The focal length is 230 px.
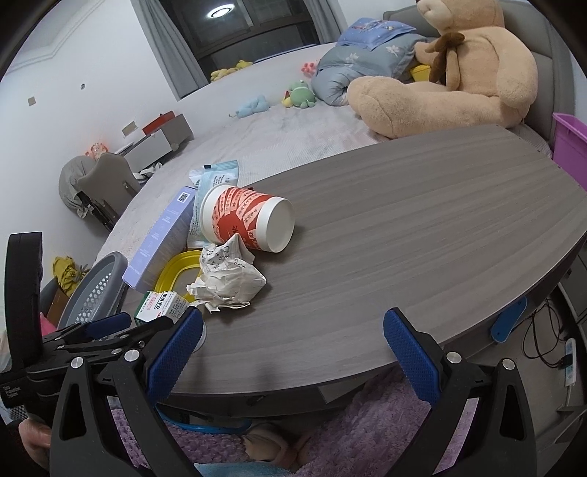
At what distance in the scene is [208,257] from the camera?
0.625ft

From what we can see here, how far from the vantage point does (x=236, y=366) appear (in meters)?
0.157

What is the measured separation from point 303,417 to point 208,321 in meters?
0.627

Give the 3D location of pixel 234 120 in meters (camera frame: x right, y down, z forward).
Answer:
(-0.466, -0.976, 1.529)

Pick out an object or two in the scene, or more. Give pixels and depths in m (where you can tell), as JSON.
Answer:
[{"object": "cup", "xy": [246, 220], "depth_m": 0.200}, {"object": "purple bin", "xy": [569, 147]}]

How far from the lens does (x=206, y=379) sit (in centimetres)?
15.4

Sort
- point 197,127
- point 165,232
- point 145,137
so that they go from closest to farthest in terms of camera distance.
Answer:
point 165,232 → point 145,137 → point 197,127

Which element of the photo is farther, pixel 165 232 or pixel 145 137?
pixel 145 137

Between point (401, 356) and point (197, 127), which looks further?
point (197, 127)

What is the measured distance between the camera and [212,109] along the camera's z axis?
1.462 meters

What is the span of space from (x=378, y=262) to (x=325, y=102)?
116.8cm

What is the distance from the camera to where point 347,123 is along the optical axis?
2.409 feet

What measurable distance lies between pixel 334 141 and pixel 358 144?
0.090 meters

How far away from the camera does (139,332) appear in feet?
0.396

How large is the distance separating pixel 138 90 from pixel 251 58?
3.726ft

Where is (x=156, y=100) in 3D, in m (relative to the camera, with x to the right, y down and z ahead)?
(-1.126, -1.190, 1.301)

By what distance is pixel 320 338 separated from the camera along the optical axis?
15.5 cm

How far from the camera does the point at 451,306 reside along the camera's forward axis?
13.2cm
